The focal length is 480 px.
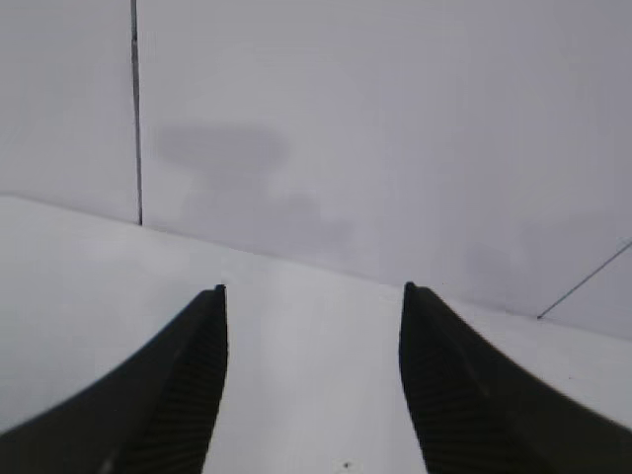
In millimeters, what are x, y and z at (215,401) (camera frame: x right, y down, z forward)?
(-23, 41, 109)

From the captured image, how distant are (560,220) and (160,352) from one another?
14.75 inches

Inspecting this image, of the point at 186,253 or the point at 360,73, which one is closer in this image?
the point at 360,73

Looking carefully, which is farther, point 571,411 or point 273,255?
point 273,255

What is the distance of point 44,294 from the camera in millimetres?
385

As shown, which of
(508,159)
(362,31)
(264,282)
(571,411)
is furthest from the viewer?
(264,282)

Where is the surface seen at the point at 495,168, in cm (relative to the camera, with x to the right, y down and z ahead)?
(12.9, -3.7, 35.6)

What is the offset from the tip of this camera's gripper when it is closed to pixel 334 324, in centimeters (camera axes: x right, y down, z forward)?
(1.5, 6.7, 30.4)

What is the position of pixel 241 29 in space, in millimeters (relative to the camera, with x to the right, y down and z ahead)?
(-46, -114, 294)

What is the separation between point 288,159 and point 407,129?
92 mm

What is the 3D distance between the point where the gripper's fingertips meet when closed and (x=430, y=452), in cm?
3.9

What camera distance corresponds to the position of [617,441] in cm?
6.1

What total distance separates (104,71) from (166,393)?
30.7 cm

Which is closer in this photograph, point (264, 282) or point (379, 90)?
point (379, 90)

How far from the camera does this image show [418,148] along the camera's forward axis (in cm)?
34.9

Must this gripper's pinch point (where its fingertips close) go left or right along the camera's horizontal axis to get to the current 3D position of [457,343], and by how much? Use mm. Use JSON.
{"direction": "right", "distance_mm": 27}

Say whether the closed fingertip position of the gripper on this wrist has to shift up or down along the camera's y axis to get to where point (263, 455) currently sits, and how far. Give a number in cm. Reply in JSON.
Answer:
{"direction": "down", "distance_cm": 14.2}

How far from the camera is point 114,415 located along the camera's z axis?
6.9 centimetres

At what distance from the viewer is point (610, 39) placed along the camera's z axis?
27.5cm

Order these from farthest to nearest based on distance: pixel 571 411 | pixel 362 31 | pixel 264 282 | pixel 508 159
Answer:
pixel 264 282 → pixel 508 159 → pixel 362 31 → pixel 571 411

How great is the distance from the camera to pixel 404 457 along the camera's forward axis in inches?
14.43

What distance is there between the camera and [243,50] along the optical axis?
30.5cm

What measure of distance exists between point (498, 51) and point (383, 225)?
0.17 metres

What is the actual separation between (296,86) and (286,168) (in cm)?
7.6

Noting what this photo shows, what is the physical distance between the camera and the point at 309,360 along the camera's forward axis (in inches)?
15.71

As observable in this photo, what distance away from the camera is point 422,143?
0.35 m

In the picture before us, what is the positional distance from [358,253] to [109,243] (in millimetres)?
223
